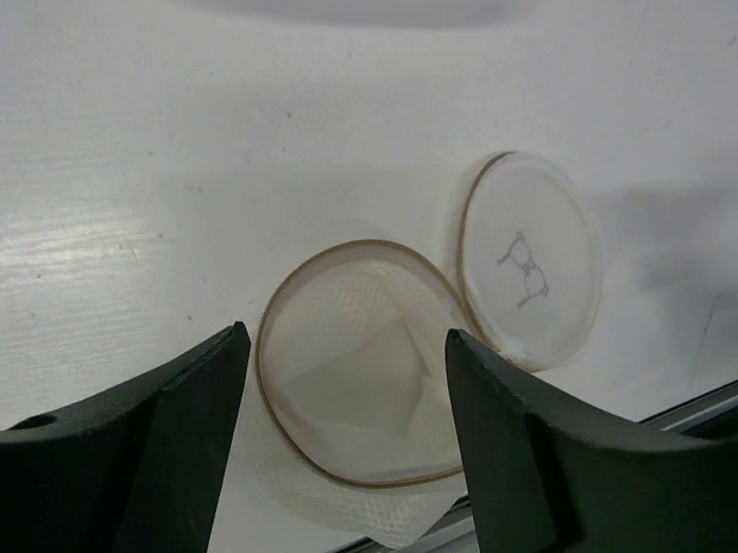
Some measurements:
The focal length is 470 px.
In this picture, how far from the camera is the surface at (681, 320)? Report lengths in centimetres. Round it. 42 centimetres.
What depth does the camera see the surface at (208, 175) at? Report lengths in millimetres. 281 millimetres.
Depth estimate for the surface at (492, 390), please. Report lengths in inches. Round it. 4 inches.
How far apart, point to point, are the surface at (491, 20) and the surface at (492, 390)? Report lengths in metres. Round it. 0.36 metres.
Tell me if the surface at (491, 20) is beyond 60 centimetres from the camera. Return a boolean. False
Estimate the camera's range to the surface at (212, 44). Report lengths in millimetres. 287 millimetres.
